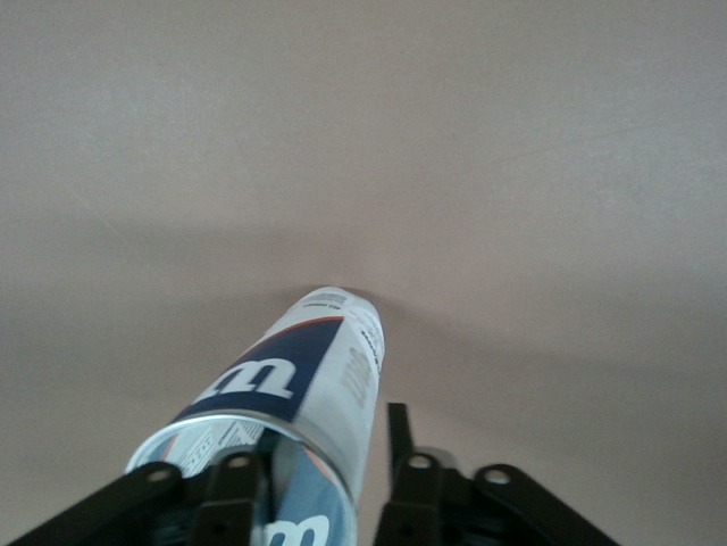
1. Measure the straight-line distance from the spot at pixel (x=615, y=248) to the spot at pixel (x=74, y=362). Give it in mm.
434 millimeters.
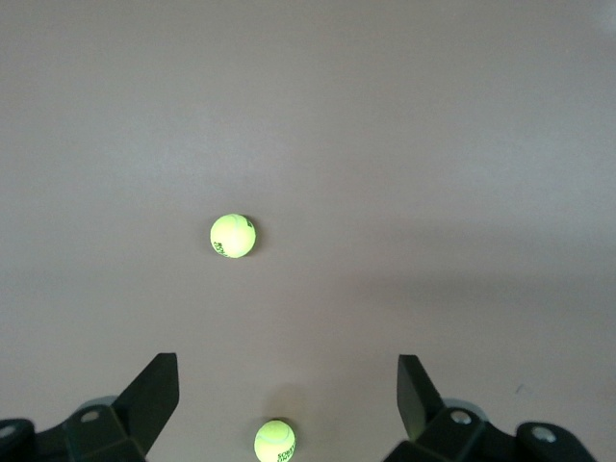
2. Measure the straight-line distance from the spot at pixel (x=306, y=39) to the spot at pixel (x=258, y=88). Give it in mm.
104 millimeters.
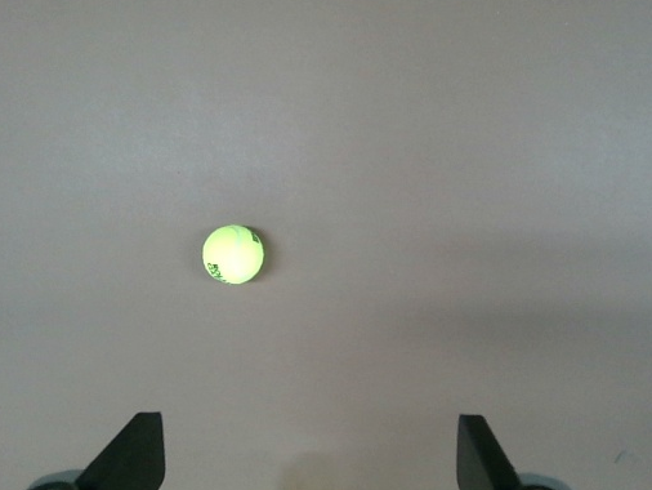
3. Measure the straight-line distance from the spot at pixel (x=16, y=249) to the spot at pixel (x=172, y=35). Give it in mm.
326 millimeters.
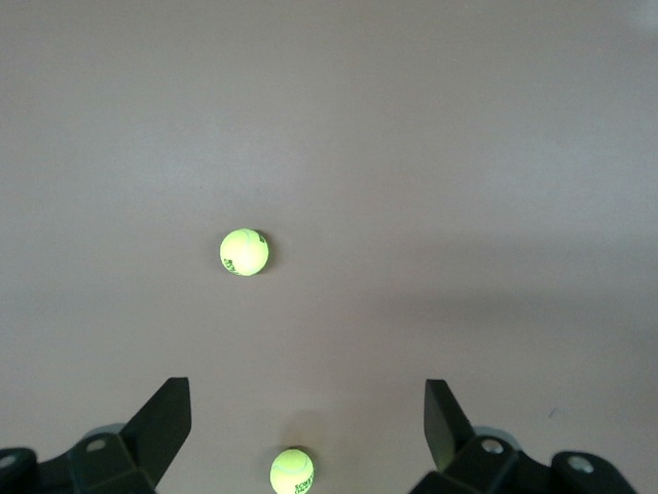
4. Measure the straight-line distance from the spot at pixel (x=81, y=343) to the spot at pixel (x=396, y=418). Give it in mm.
523 millimeters.
